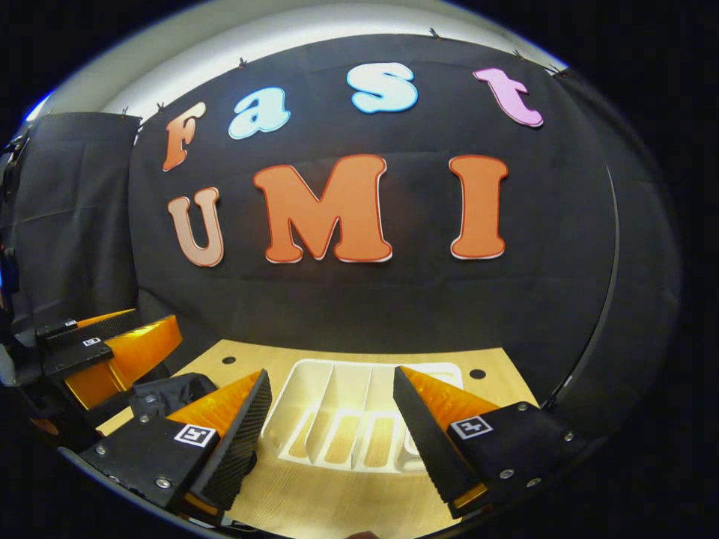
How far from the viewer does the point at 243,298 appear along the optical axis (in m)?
0.750

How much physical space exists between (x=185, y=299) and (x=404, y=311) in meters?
0.866

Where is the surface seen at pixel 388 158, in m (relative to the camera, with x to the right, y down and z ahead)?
(0.076, -0.295, 0.511)

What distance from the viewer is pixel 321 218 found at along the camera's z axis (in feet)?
1.948

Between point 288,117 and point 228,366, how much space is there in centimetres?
91.6

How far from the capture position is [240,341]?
0.847m

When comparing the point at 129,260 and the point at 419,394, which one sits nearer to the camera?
the point at 419,394

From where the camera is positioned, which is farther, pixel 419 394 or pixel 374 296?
pixel 374 296

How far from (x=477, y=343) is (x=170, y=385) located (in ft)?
3.056

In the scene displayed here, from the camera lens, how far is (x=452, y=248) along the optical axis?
1.855 feet

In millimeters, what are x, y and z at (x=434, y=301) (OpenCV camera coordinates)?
(208, 96, 635)

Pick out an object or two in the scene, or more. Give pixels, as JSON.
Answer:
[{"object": "black schoolbag", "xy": [171, 394]}]

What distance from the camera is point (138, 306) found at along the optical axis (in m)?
0.801

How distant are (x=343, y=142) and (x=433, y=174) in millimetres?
230

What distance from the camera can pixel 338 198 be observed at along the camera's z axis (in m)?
0.566

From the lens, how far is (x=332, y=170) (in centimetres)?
54.4

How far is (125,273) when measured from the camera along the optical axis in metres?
0.733

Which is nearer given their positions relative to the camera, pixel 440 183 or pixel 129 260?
pixel 440 183
